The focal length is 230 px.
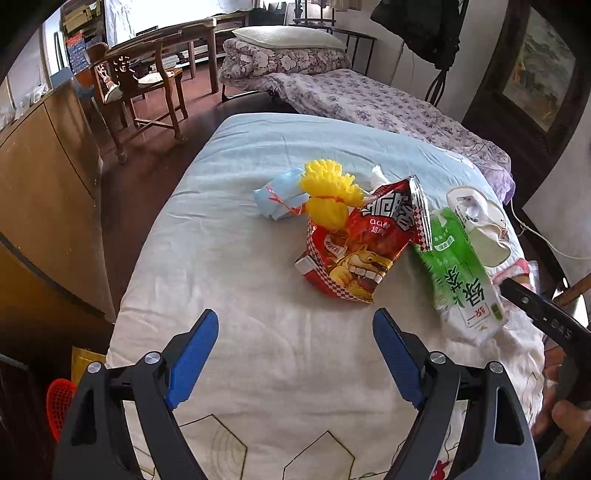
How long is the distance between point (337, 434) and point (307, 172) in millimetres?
187

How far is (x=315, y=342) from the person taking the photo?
146mm

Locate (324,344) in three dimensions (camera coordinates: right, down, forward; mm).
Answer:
(19, 64, 146)

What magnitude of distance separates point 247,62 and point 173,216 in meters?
1.202

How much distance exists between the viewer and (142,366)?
0.198 feet

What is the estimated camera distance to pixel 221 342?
14.0 cm

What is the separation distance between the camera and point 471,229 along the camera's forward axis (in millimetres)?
153

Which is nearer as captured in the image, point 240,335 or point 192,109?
point 240,335

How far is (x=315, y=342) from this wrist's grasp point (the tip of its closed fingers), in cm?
3.4

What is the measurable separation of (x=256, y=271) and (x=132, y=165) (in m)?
1.332

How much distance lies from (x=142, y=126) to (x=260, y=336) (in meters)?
1.735

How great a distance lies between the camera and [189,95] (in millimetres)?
1505

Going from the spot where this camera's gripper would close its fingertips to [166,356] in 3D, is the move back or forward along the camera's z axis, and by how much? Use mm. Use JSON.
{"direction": "back", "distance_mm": 61}

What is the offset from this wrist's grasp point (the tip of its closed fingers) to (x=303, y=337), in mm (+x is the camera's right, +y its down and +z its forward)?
(5, 24, 17)

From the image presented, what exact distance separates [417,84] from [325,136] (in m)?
1.433

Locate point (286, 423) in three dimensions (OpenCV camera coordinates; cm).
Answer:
(-0.6, 10.9, 11.3)

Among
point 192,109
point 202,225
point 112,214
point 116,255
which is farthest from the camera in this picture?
point 192,109

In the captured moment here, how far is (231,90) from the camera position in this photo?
147.6 centimetres

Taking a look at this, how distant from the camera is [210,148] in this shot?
259 mm

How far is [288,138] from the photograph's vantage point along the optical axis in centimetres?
26.5

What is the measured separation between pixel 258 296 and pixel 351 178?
0.113 meters

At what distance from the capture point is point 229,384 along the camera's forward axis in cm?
12.4

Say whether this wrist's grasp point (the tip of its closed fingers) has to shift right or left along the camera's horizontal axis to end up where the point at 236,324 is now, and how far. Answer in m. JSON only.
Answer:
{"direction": "left", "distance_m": 0.041}

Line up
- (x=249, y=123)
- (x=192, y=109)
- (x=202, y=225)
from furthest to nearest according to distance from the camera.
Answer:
(x=192, y=109)
(x=249, y=123)
(x=202, y=225)

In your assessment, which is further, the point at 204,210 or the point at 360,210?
the point at 204,210

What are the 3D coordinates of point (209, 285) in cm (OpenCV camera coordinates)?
(-6.5, 2.6, 16.2)

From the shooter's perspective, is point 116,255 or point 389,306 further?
point 116,255
